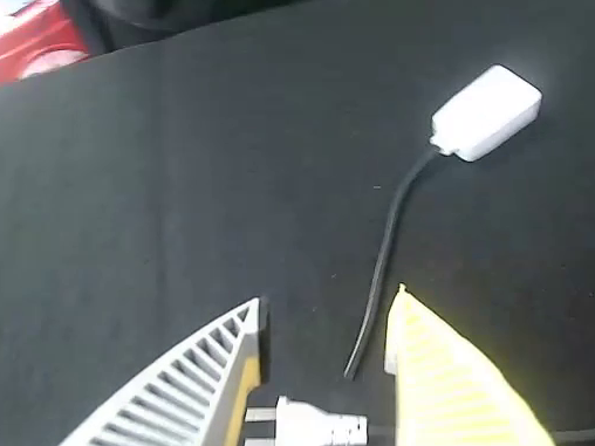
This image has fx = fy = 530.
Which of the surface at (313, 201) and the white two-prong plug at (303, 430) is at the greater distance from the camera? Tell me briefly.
The surface at (313, 201).
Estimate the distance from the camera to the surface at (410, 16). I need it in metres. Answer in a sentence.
I'd say 0.338 meters.
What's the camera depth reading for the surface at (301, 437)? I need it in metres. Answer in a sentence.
I'd say 0.223 meters.
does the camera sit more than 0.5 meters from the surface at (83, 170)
no
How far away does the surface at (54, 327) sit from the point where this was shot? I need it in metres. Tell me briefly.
About 0.280 meters from the camera.
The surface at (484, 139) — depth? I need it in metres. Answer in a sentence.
The surface at (484, 139) sits about 0.273 meters away.
